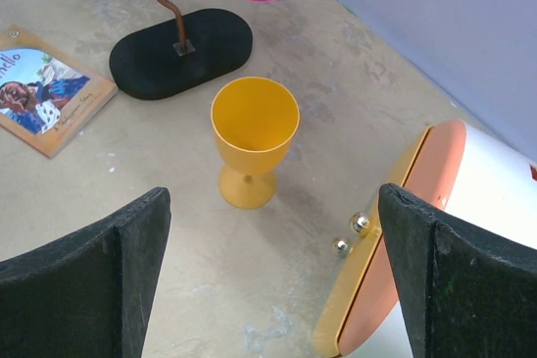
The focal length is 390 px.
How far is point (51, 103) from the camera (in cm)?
51.8
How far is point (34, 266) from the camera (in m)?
0.075
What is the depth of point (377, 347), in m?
0.240
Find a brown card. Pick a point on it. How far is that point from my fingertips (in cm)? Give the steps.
Where the fingertips would meet: pixel (271, 190), depth ≈ 15.0 cm
Brown card: pixel (18, 80), depth ≈ 52.8 cm
Forward = object depth - fingertip depth = 52.8 - 15.0 = 37.8 cm
Right of the fingertips ≈ -35.4 cm
Down from the fingertips ≈ -11.1 cm
Total distance = sqrt(forward^2 + right^2 + down^2) = sqrt(37.8^2 + (-35.4)^2 + (-11.1)^2) = 53.0 cm
